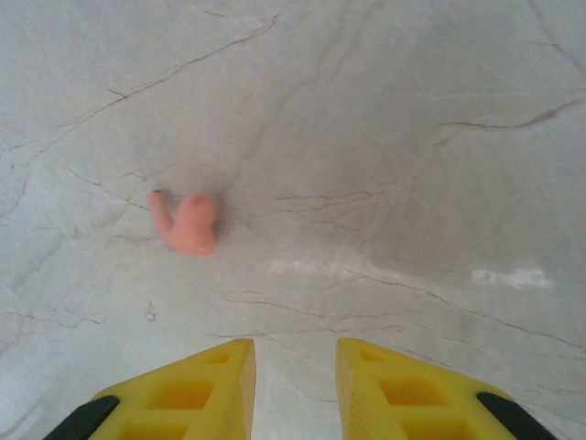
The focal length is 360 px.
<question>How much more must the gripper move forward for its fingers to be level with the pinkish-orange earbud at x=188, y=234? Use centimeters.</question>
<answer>The pinkish-orange earbud at x=188, y=234: 4.7 cm.</answer>
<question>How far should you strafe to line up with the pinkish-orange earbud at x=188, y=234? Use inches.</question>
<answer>1.5 in to the left to line up with the pinkish-orange earbud at x=188, y=234.</answer>
